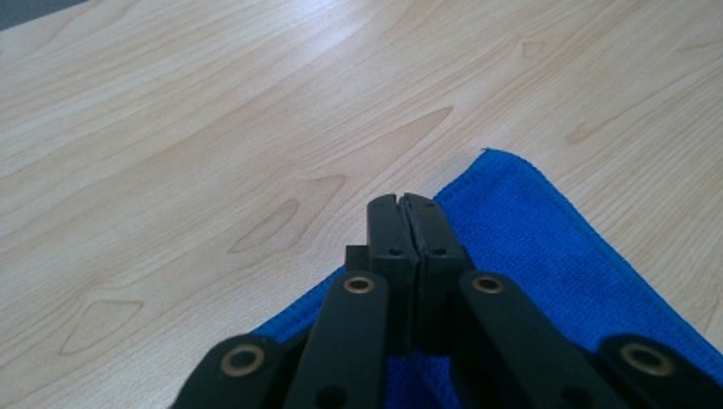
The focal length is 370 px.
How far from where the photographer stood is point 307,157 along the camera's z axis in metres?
0.179

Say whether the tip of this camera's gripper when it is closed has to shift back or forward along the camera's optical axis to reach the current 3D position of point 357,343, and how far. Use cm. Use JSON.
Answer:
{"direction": "back", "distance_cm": 5.4}

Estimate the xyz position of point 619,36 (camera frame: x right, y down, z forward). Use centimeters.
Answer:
(16.5, -10.6, 23.2)

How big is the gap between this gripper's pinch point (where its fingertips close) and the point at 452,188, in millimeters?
68

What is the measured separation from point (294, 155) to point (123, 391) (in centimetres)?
11.5

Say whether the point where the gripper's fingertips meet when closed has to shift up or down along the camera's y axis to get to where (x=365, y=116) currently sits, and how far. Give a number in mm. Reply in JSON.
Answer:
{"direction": "up", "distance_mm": 52}

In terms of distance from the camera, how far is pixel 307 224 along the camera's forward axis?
16.4 centimetres

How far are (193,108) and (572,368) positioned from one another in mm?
193

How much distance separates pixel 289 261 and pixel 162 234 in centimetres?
5.6

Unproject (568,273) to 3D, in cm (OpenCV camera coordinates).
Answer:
(9.0, 3.0, 15.8)

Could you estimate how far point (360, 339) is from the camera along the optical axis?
0.059 meters

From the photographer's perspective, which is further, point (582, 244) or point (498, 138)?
point (498, 138)

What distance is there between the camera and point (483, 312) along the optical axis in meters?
0.065

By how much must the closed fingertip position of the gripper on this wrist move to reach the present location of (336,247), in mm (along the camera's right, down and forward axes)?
(-21, 12, 47)

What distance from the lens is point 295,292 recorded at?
150mm

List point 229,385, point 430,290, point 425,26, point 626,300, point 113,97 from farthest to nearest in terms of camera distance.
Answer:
point 425,26, point 113,97, point 626,300, point 430,290, point 229,385

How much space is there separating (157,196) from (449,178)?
5.32 inches

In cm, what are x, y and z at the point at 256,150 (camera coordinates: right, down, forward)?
(-5.0, -2.6, 17.9)

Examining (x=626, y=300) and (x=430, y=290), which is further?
(x=626, y=300)

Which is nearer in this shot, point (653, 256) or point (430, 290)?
point (430, 290)

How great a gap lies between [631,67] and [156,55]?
0.910 ft

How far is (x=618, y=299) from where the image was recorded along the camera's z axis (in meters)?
0.149

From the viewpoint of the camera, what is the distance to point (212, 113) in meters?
0.188

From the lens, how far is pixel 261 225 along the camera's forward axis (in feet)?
0.532

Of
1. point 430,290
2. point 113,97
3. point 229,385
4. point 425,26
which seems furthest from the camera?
point 425,26

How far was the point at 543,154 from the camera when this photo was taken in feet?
0.617

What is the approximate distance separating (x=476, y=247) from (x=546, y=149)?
7.1 centimetres
